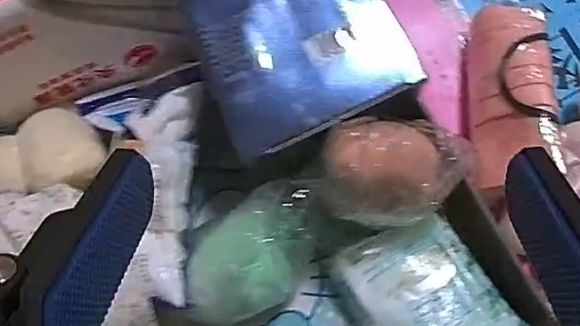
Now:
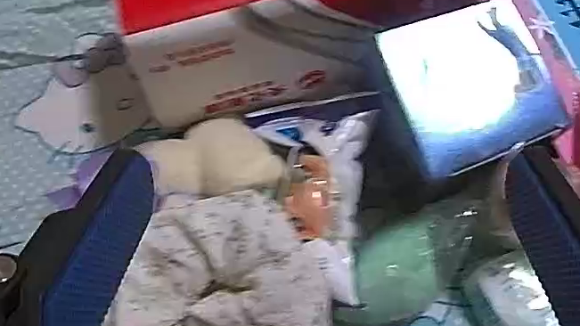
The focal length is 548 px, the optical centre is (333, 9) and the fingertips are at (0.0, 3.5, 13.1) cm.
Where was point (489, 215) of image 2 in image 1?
[330, 195]
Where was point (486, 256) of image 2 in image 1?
[346, 242]
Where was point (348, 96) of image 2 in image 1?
[174, 70]
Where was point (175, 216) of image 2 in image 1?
out of view
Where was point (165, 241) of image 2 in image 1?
out of view
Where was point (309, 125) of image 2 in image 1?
[135, 106]
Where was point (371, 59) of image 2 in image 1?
[187, 25]
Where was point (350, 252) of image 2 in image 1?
[179, 245]
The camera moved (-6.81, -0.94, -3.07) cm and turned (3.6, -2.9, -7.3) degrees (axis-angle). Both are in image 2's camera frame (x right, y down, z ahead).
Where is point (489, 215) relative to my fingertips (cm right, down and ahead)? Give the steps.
Same point in image 1: (330, 195)
Lens distortion: too large to triangulate
Depth: about 21.4 cm
Right of the camera: about 6.6 cm
Down from the camera: about 8.8 cm
From the fingertips = (right, down, depth) - fingertips = (6.6, 8.8, 21.4) - (0.0, 3.5, 13.1) = (6.6, 5.3, 8.3) cm
Would closing now pinch that exact spot? no
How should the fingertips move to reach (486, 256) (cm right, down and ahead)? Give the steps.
Same point in image 1: (346, 242)
Lens distortion: too large to triangulate
Depth: about 22.9 cm
Right of the camera: about 7.1 cm
Down from the camera: about 11.5 cm
From the fingertips = (right, down, depth) - fingertips = (7.1, 11.5, 22.9) - (0.0, 3.5, 13.1) = (7.1, 8.0, 9.8) cm
Would closing now pinch that exact spot? no
